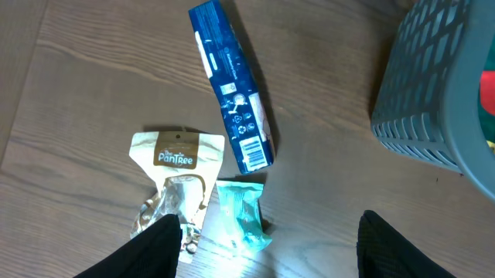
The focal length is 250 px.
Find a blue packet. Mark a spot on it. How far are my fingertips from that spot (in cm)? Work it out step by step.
Where the fingertips would meet: at (246, 228), depth ≈ 9.5 cm
Blue packet: at (227, 69), depth ≈ 38.0 cm
Ahead = object depth - fingertip depth = 38.0 - 9.5 = 28.5 cm
Right of the fingertips ≈ -3.1 cm
Down from the fingertips ≈ -13.9 cm
Distance = √(ahead² + right² + down²) = √(28.5² + (-3.1)² + (-13.9)²) = 31.9 cm
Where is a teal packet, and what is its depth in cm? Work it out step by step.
Pixel: (240, 194)
Opposite edges: (239, 182), (250, 252)
Size in pixels = √((250 - 239)² + (252 - 182)²) = 71 px
Physical size ≈ 11.5 cm
Distance from the camera = focal length × physical size / size in pixels = 250 × 11.5 / 71 = 40.5 cm
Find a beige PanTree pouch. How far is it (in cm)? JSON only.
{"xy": [178, 157], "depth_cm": 41.4}
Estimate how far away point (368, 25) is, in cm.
42.9
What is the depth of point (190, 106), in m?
0.45
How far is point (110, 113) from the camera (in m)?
0.47
